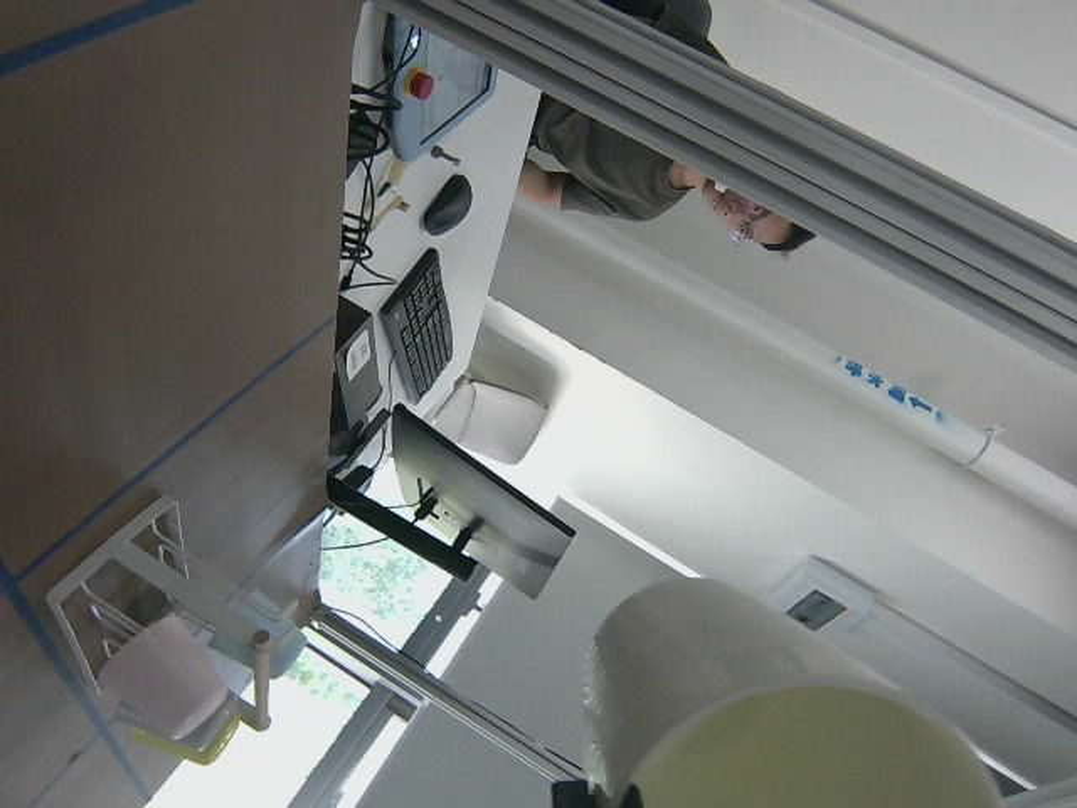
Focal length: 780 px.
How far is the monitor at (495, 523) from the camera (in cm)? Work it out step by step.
Physical span ≈ 31.1 cm
Edge pixels: (393, 450), (554, 566)
Span in pixels = √((554 − 393)² + (566 − 450)²) = 198 px
Depth = focal length × physical span / span in pixels = 780 × 31.1 / 198 = 122.5 cm
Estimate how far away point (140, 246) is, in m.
0.532
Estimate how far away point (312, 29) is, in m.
0.571
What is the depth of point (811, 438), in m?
2.452
